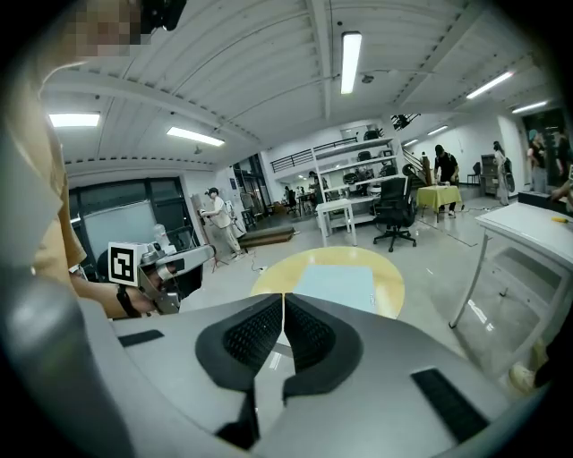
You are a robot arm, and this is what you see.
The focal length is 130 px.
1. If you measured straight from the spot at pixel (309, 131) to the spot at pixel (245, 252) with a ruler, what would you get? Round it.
13 ft
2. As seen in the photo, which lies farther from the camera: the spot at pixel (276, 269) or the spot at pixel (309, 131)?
The spot at pixel (309, 131)
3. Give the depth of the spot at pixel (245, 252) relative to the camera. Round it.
12 ft
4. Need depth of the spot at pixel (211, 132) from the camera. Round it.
9 ft
